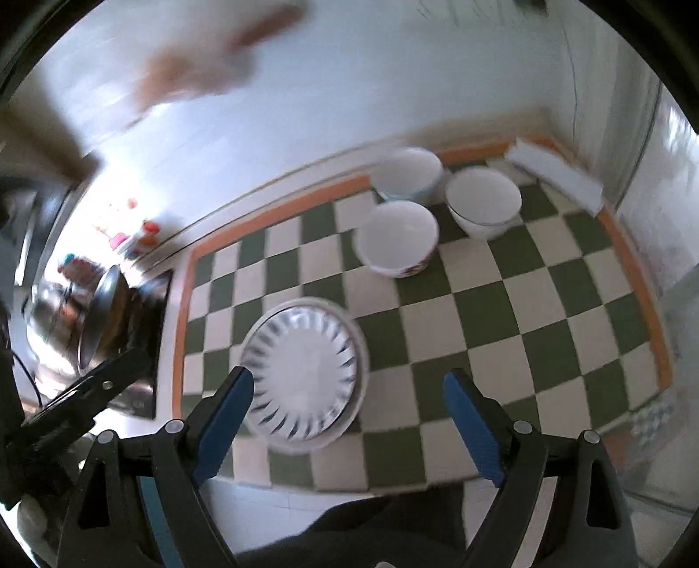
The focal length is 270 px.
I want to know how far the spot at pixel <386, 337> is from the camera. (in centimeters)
The depth is 36.4 cm.

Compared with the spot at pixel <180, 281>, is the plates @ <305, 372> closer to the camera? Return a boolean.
true

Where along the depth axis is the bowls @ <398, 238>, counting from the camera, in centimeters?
Its depth is about 40.2 cm.

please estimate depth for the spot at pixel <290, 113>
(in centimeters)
Estimated at 40.7 cm.

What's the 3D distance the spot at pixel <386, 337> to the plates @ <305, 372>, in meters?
approx 0.119 m

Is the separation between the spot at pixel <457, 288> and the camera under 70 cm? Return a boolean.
true

